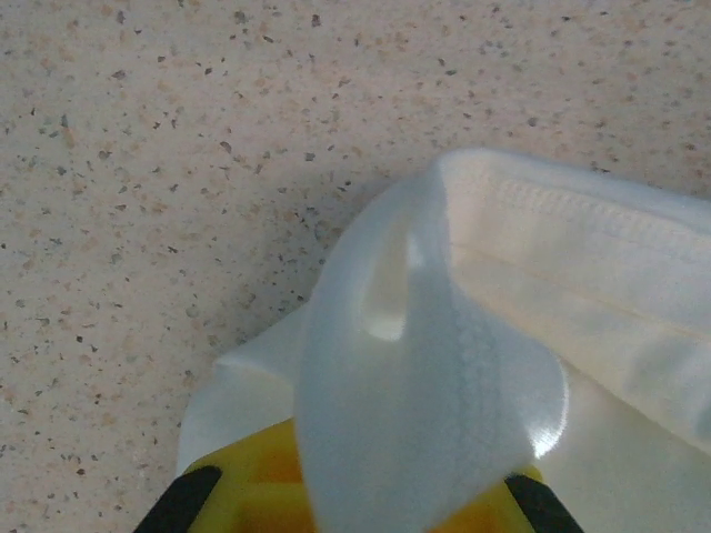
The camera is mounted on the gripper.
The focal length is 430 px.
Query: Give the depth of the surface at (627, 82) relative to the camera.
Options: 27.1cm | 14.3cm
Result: 14.3cm
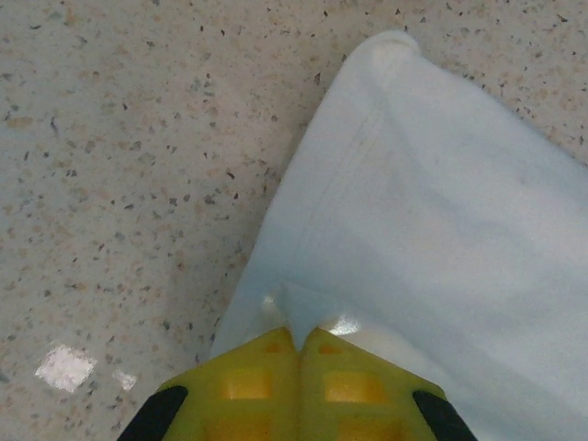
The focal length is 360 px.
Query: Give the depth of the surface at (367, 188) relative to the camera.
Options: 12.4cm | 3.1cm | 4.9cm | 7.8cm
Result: 12.4cm
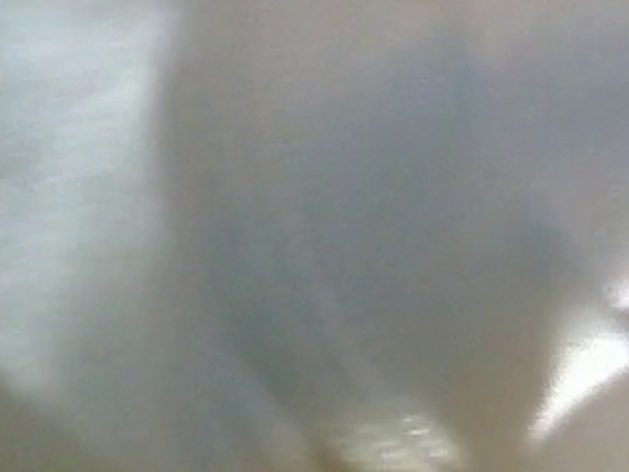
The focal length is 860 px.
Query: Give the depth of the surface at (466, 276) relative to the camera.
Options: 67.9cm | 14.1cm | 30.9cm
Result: 14.1cm
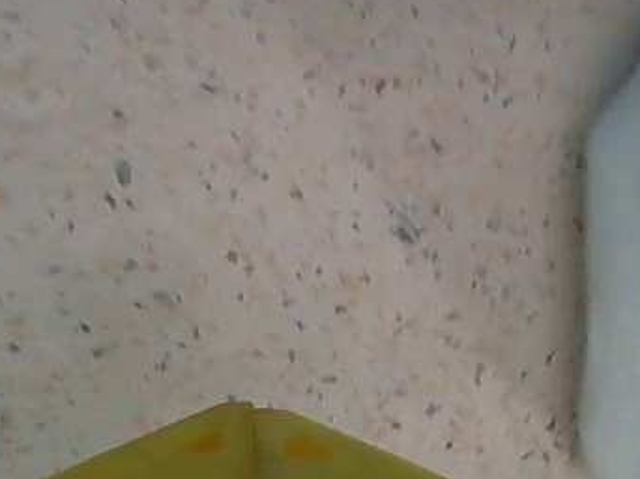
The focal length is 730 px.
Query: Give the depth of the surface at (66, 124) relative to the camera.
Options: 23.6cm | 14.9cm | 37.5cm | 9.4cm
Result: 14.9cm
